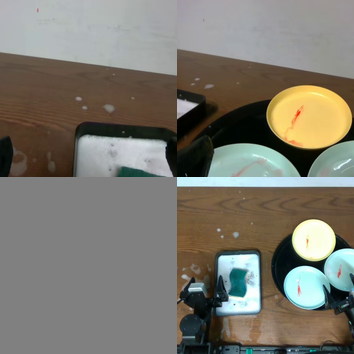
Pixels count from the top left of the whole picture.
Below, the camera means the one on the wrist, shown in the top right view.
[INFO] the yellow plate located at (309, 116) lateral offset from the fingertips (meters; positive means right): 0.049
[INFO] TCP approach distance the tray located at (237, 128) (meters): 0.201
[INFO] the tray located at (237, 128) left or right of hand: left
